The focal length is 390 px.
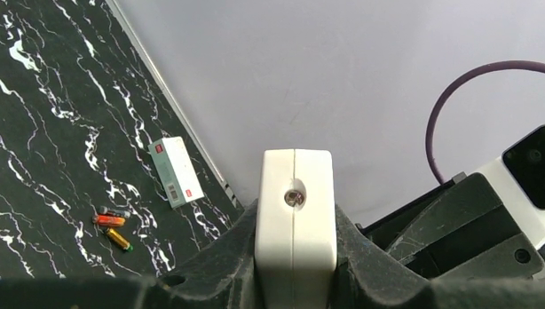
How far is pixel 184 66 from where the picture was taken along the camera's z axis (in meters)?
0.80

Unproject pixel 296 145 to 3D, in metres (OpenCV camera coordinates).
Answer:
(0.054, -0.019, 0.811)

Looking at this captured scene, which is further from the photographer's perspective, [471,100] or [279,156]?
[471,100]

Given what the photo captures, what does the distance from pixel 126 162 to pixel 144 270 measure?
0.533ft

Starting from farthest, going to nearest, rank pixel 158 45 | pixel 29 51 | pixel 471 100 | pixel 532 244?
pixel 158 45 → pixel 471 100 → pixel 29 51 → pixel 532 244

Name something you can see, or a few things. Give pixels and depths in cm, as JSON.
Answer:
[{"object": "small white box", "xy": [176, 171], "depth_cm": 63.8}]

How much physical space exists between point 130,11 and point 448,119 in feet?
2.15

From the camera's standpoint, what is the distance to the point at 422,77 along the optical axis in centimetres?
69.4

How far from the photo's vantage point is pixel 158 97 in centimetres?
72.9

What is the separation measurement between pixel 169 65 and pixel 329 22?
33.5 centimetres

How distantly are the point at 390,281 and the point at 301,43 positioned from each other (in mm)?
692

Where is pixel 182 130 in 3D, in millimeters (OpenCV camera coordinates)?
(-172, -47, 762)

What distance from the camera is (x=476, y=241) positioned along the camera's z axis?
0.670 ft

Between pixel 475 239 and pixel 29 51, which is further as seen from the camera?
pixel 29 51

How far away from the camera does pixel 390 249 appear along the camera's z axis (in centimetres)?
18.9

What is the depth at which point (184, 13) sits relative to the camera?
75.3 cm

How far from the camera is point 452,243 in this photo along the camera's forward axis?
0.673ft

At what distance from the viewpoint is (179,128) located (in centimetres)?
75.5
